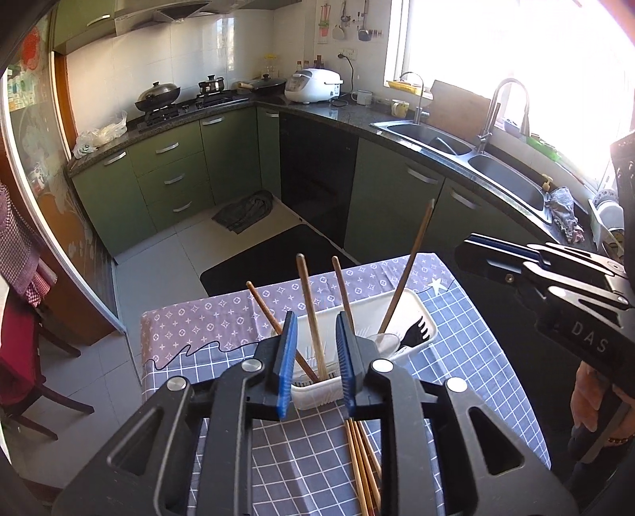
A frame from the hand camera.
Pixel (x=276, y=369) sits 3 in from the camera.
From where the picture was taken, pixel (x=308, y=77) is about 42 in away.
The straight-line distance between pixel (x=201, y=72) and pixel (x=387, y=251) is 74 in.
